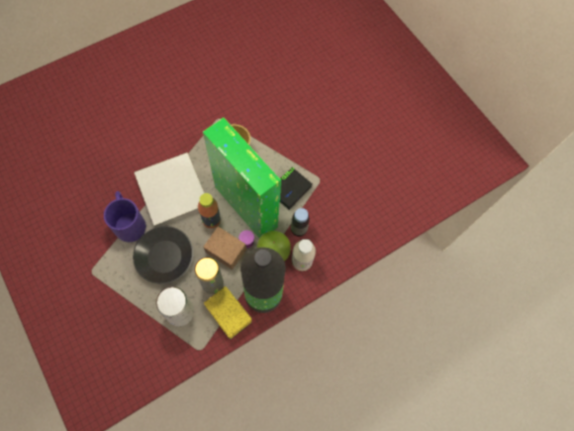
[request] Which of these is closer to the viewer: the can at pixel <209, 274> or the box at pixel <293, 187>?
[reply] It looks like the can is nearer.
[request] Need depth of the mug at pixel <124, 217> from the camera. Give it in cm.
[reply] 128 centimeters, roughly.
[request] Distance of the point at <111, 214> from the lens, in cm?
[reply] Its depth is about 122 centimeters.
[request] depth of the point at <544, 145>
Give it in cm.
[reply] About 129 centimeters from the camera.
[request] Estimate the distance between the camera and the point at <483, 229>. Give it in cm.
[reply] Estimated at 212 centimeters.
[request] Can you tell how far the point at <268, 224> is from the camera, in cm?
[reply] The camera is 121 centimeters from the point at <268, 224>.
